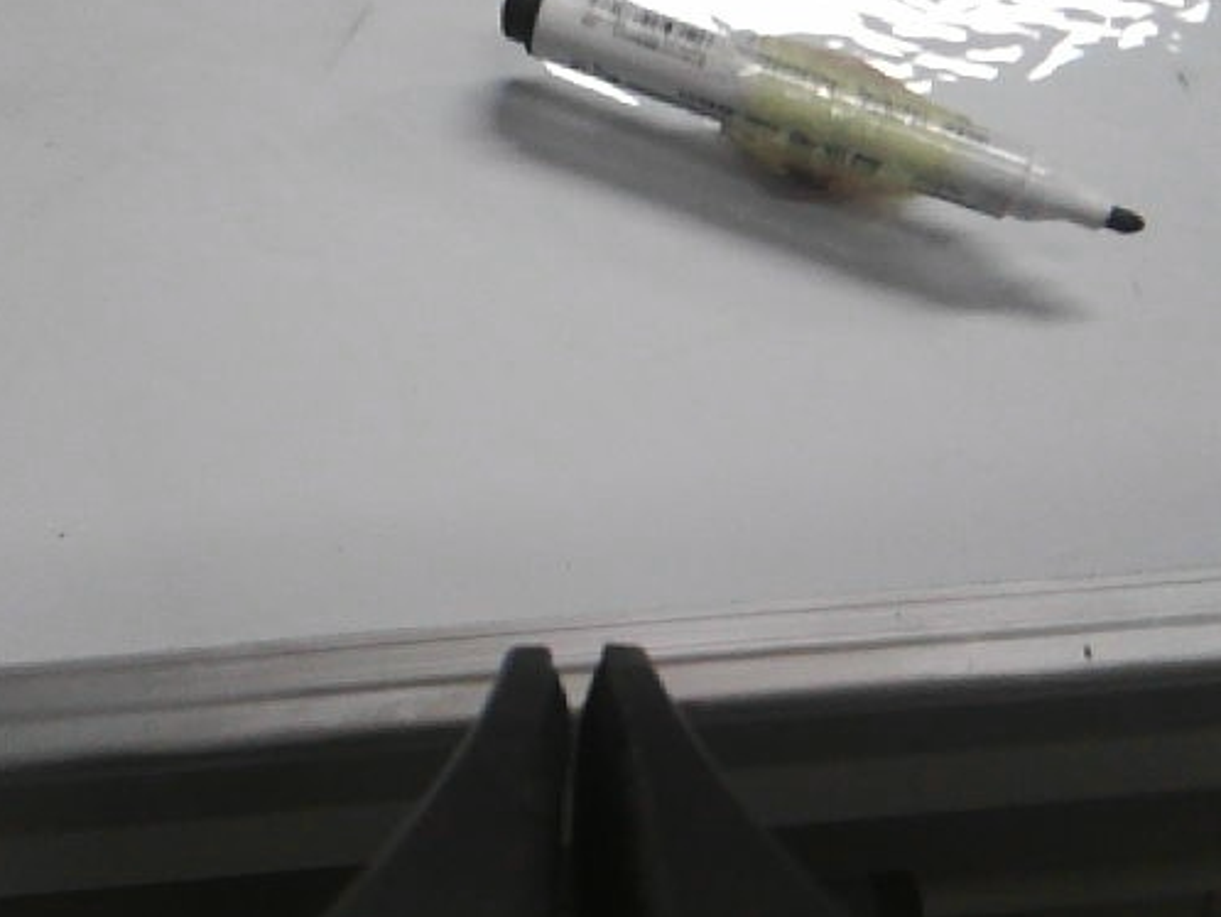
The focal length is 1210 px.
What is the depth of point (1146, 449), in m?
0.247
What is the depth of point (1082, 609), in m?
0.238
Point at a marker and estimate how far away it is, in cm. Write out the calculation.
Pixel: (822, 118)
Endpoints: (504, 10), (1143, 223)
Size in the image = sqrt((1143 - 504)^2 + (223 - 10)^2) = 674 px
True size: about 13.0 cm
Depth = focal length * true size / size in the image = 1210 * 13.0 / 674 = 23.3 cm
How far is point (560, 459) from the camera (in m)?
0.242
